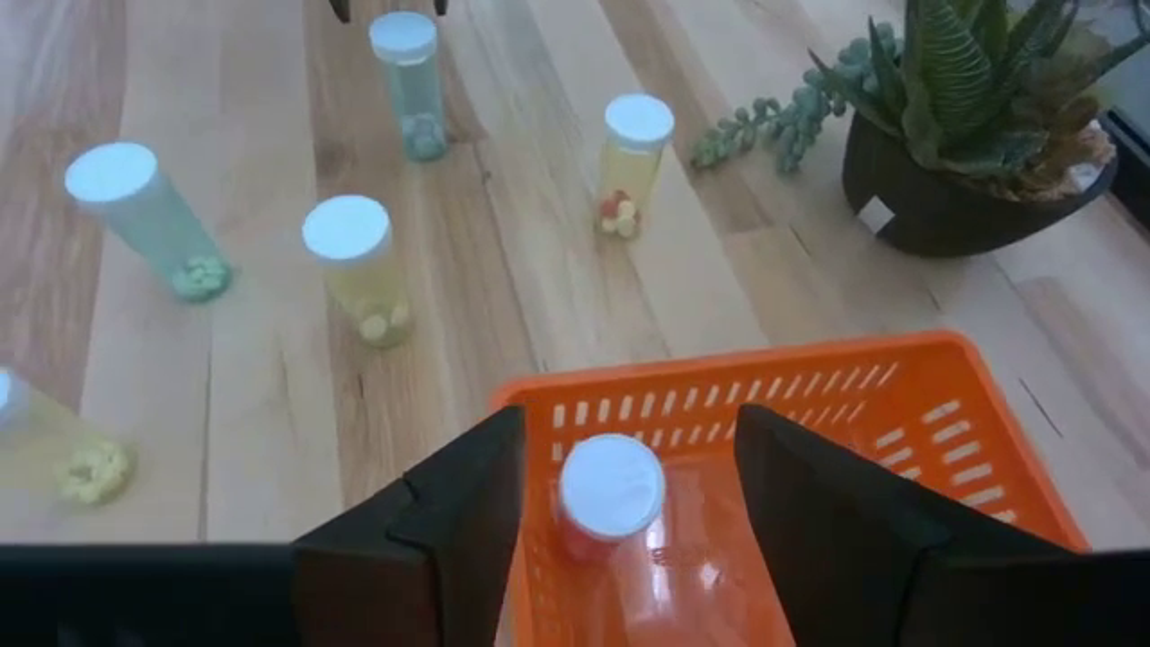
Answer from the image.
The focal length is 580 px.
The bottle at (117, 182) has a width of 0.025 m.
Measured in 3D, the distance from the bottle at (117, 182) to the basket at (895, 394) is 0.269 m.
